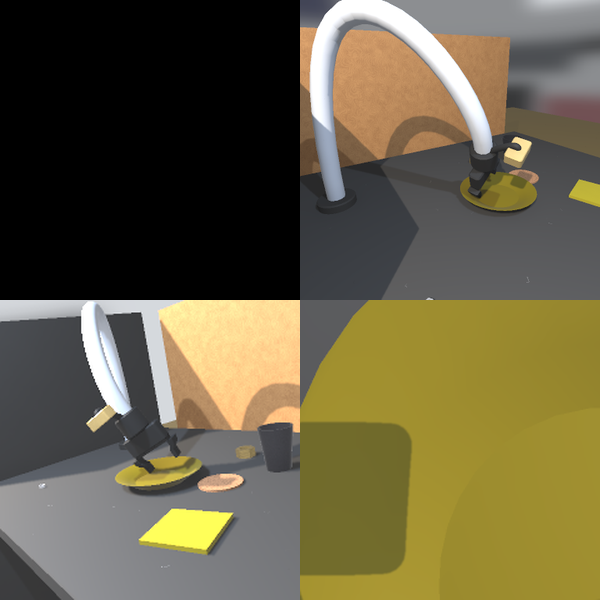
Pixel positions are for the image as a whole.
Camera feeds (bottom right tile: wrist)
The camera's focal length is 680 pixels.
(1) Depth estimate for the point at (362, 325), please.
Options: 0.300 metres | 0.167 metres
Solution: 0.167 metres
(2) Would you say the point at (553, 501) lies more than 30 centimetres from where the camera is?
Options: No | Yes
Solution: No
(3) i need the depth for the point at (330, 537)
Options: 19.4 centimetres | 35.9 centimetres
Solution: 19.4 centimetres
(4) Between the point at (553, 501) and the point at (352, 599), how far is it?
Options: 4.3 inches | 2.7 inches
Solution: 2.7 inches
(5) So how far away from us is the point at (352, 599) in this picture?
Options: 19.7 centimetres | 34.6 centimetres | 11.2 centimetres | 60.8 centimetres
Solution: 19.7 centimetres
